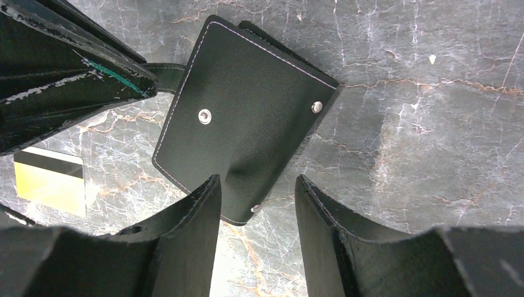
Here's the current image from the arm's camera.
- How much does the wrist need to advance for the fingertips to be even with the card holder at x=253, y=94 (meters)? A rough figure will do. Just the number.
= 0.03
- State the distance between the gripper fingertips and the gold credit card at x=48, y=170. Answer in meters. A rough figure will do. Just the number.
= 0.21
